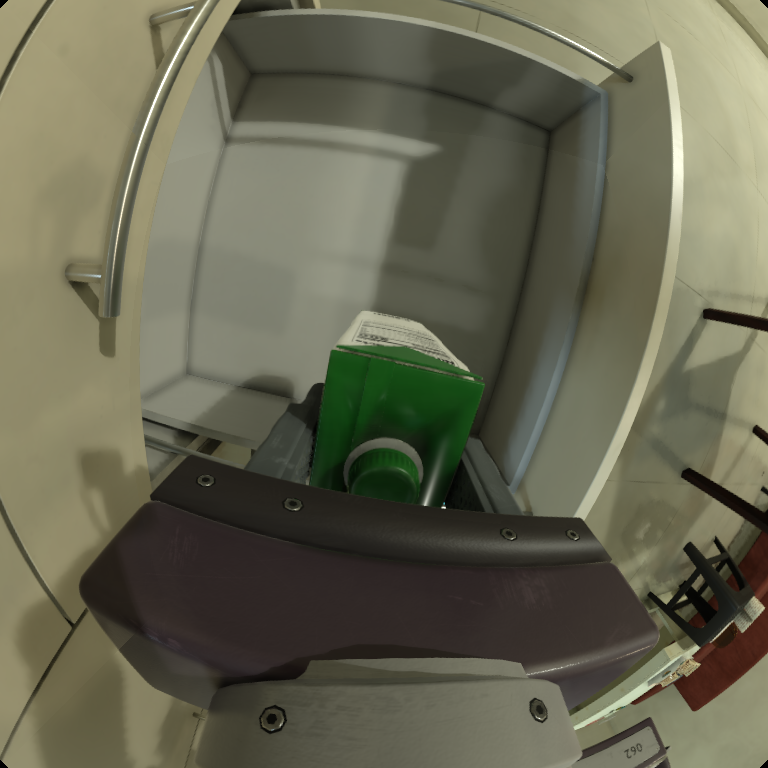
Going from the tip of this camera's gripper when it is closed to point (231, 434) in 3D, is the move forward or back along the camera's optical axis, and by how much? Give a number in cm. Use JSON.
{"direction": "forward", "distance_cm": 15.2}

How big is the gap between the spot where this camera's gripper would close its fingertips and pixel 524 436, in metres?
0.245

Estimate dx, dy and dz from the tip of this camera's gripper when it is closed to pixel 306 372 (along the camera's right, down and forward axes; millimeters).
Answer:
(-112, -35, 280)

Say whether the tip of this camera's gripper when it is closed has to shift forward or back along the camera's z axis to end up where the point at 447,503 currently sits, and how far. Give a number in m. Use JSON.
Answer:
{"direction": "back", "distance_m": 0.055}

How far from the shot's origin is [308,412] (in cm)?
13.5

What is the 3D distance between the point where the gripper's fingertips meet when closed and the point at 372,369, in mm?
77

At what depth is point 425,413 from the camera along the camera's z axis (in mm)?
117

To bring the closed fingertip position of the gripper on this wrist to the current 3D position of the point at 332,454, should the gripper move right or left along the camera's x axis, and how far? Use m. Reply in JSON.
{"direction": "left", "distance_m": 0.019}

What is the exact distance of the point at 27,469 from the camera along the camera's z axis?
0.297ft

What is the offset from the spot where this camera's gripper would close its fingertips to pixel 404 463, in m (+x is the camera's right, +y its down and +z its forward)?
(0.009, 0.010, -0.074)

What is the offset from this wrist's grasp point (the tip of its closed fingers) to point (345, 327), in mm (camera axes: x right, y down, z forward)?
(-52, -97, 262)

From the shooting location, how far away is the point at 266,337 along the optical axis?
0.448 metres

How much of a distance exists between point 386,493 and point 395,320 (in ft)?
0.526

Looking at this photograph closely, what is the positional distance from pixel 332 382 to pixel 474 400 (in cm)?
5.2

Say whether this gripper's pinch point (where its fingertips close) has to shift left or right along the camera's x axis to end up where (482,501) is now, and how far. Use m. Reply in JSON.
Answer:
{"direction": "right", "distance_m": 0.034}

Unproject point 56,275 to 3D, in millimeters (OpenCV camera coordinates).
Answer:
(-167, -55, 97)

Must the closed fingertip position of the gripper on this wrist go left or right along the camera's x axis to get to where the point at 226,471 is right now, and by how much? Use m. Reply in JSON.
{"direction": "left", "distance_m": 0.036}

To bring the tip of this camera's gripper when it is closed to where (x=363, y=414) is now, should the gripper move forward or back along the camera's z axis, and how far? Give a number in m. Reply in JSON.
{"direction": "back", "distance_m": 0.069}

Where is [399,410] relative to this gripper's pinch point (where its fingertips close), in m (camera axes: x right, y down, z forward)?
(0.007, -0.008, -0.068)

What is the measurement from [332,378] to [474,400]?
5.2cm
